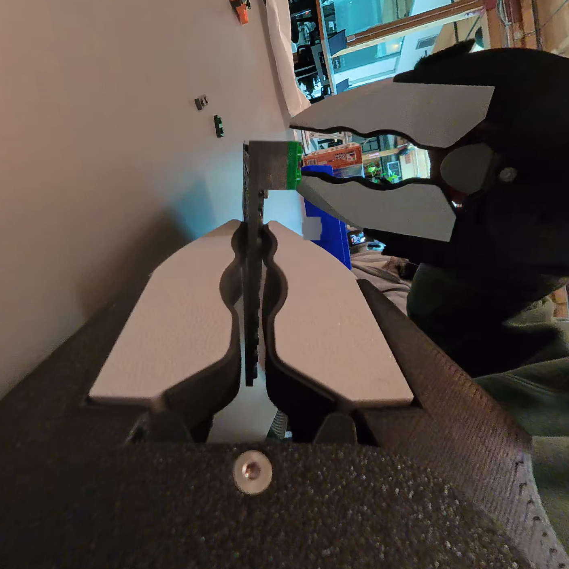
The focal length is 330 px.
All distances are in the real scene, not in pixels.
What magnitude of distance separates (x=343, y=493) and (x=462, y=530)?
0.62 inches

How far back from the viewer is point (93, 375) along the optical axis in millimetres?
66

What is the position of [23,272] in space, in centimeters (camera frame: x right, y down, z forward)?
(-8.0, -0.4, 9.3)

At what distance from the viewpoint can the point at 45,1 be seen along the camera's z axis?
10.1 centimetres

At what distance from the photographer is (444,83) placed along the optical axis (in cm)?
13.9

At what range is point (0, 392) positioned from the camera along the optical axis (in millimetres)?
86

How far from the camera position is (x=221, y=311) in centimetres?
8.3

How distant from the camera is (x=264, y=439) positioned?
11.64 inches

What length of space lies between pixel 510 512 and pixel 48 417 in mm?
77

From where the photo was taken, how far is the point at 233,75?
306 mm

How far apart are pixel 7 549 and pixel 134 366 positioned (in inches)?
1.22

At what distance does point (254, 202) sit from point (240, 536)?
0.284 ft

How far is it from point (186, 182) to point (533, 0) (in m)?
5.182

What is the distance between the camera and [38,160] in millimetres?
98

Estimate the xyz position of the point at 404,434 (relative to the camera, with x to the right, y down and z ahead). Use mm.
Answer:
(21, 26, 64)

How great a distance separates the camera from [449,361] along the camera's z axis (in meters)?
0.077

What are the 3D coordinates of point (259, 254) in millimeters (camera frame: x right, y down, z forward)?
(-10, -12, 121)
